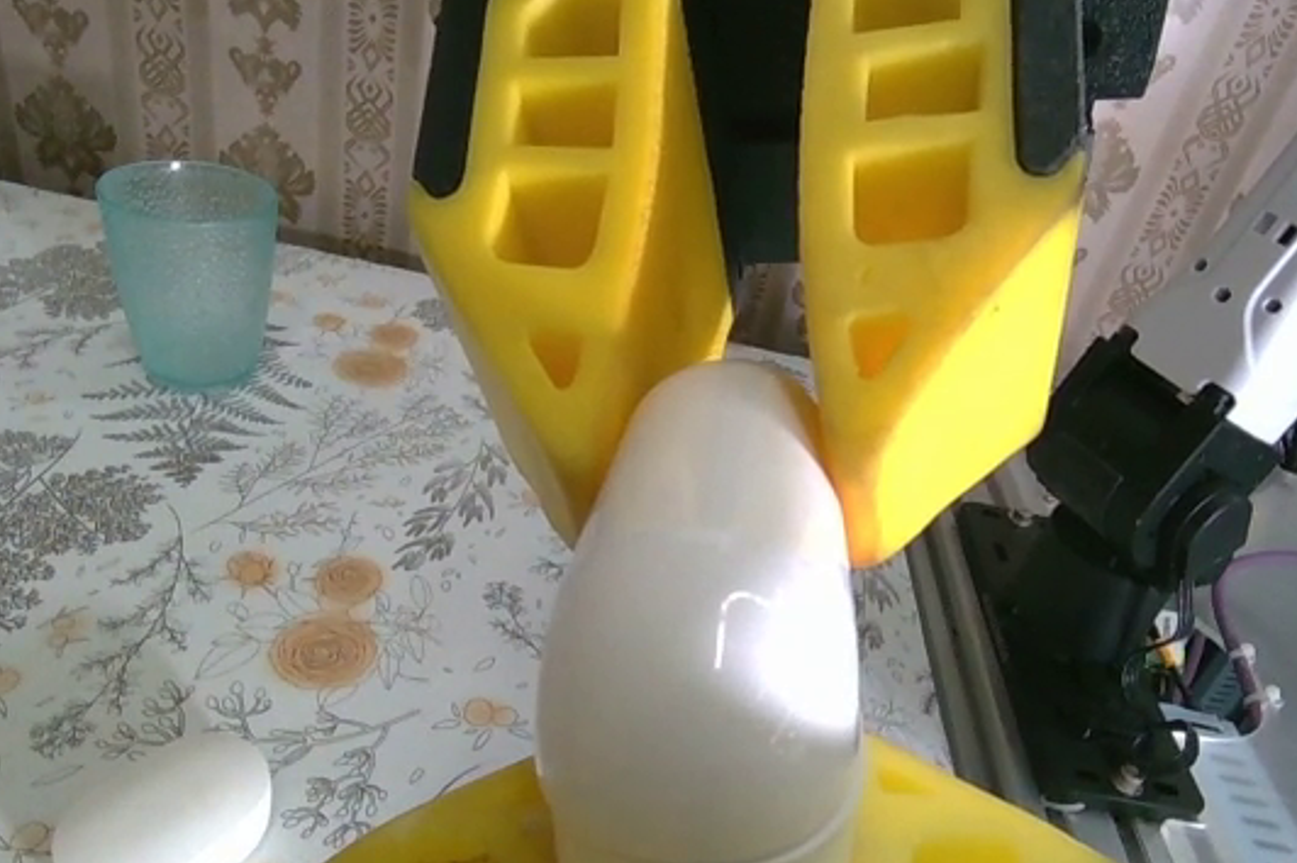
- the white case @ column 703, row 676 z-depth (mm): 55
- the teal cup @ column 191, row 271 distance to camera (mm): 437
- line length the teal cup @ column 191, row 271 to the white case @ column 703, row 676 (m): 0.46
